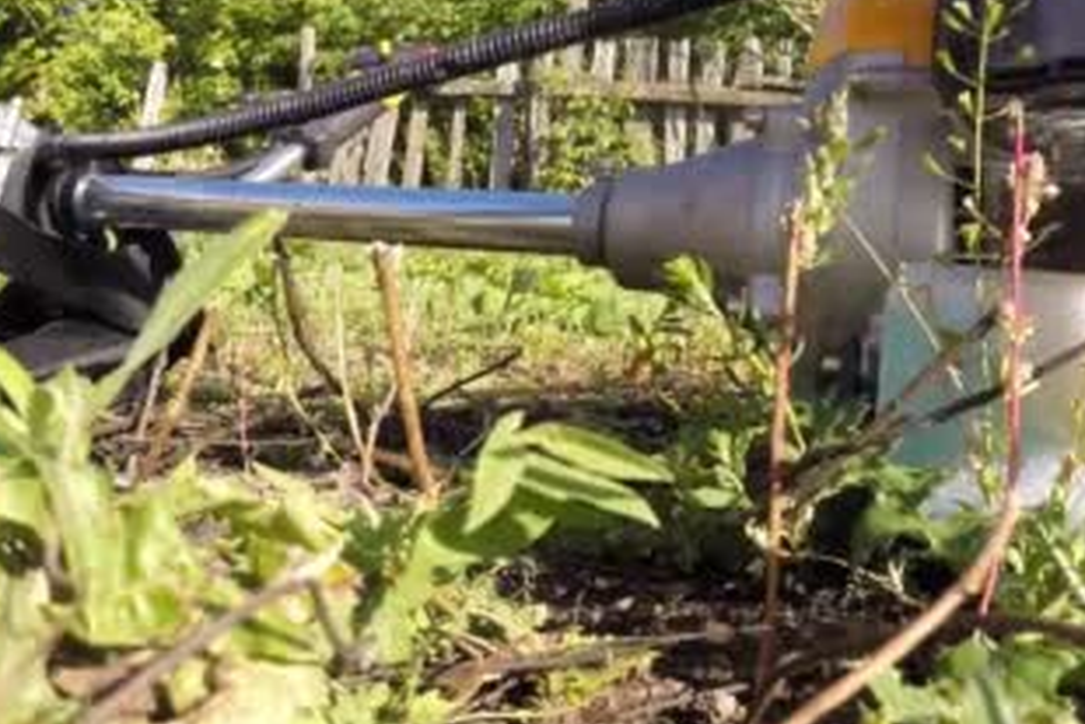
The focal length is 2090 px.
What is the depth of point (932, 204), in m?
0.64
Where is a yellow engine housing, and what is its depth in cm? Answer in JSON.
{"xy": [883, 12], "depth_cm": 68.1}
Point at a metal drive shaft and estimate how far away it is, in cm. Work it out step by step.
Location: (334, 211)
Edges: (75, 197), (572, 225)
Size in pixels = sqrt((572 - 75)**2 + (225 - 197)**2) = 498 px
Real size ~ 18.2 cm
Depth = focal length * real size / size in pixels = 2090 * 18.2 / 498 = 76.4 cm
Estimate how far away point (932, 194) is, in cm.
63.9
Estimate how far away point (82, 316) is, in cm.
73.6
